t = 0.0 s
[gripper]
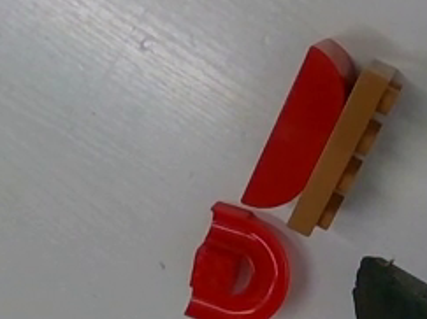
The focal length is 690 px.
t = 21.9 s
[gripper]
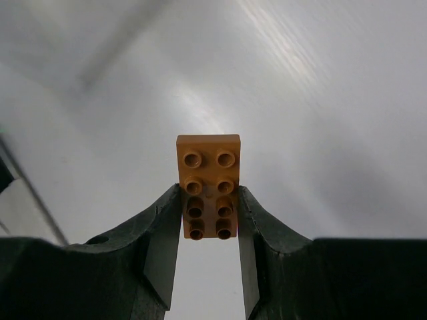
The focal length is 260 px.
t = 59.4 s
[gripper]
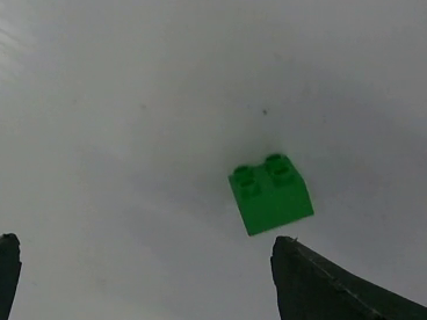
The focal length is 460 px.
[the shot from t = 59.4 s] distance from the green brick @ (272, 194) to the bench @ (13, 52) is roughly 5.3 inches
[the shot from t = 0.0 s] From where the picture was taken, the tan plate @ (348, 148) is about 9.3 inches away.
